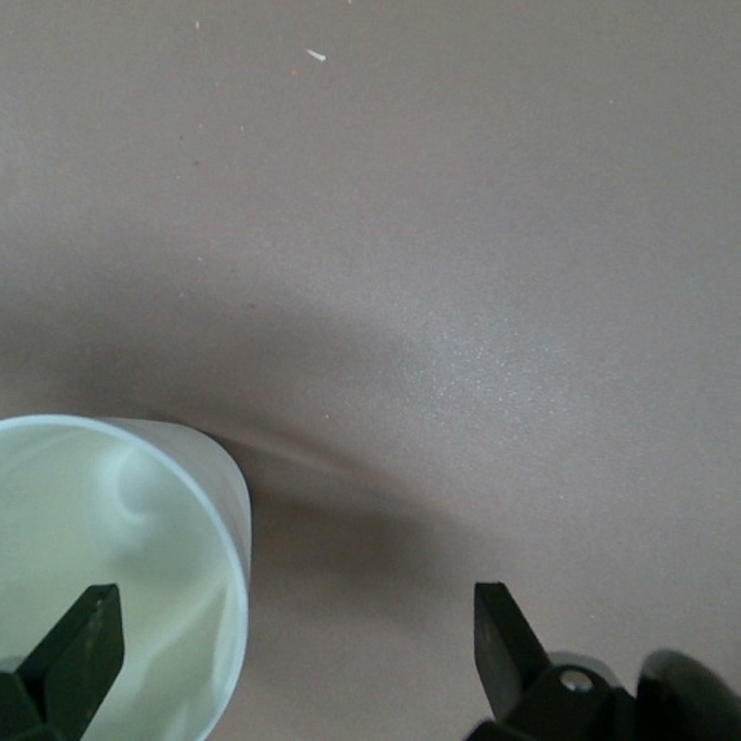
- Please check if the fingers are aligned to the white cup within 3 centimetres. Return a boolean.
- False
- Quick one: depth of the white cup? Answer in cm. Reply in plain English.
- Close to 16.4 centimetres.
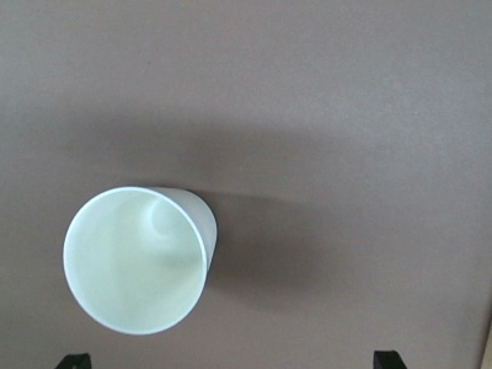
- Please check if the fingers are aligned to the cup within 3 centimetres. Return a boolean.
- False
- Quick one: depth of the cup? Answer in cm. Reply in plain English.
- Close to 31.1 centimetres.
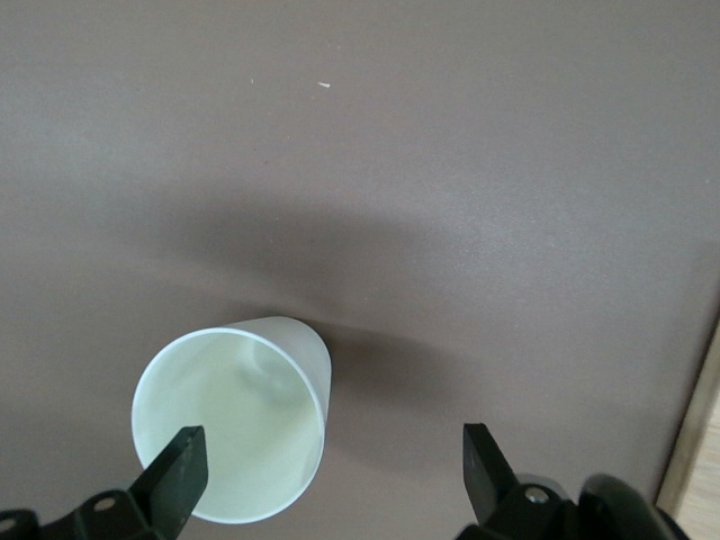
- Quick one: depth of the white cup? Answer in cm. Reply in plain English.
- Close to 24.0 centimetres.
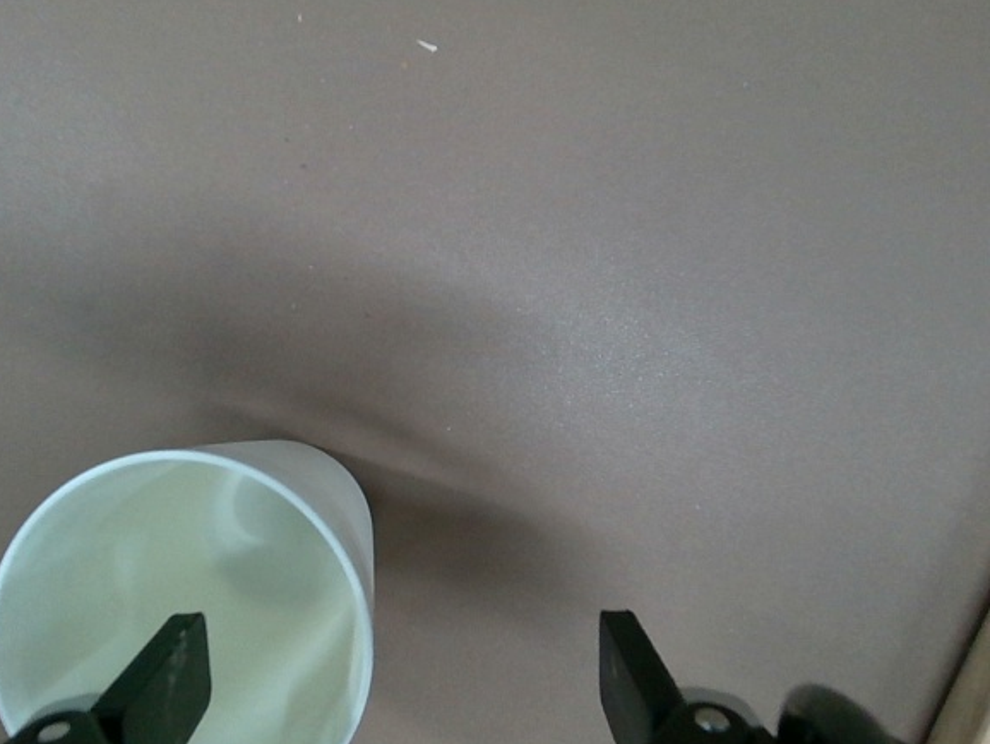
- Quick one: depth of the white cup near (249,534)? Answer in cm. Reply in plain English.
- Close to 20.3 centimetres.
